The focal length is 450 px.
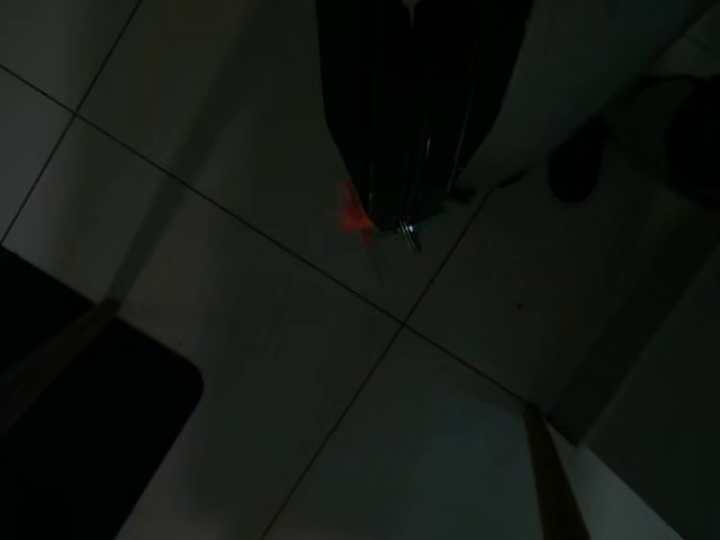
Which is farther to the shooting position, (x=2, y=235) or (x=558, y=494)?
(x=2, y=235)

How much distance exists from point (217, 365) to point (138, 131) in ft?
1.296

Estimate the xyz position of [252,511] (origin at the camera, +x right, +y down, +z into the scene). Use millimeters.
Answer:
(-188, 407, 772)

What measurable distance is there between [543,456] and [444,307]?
0.251m

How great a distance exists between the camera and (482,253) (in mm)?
701

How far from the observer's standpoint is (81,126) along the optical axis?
699 millimetres

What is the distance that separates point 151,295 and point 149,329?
5.6 centimetres

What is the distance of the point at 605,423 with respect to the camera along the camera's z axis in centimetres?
59.6

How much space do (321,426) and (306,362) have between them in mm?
114

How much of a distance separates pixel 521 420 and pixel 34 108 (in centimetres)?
93.0

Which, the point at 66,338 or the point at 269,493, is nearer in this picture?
the point at 66,338

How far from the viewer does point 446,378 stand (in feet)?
2.381

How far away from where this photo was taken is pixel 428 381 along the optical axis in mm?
728

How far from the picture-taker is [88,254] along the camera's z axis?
2.363 ft

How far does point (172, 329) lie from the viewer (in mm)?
732

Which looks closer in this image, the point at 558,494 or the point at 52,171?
the point at 558,494

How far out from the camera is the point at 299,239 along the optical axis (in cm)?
70.7

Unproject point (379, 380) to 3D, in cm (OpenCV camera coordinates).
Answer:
(3.2, 16.8, 73.1)

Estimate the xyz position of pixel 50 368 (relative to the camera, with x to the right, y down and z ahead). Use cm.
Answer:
(-37.0, 10.8, 52.7)

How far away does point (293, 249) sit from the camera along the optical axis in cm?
70.9

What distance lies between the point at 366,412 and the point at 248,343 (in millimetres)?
225
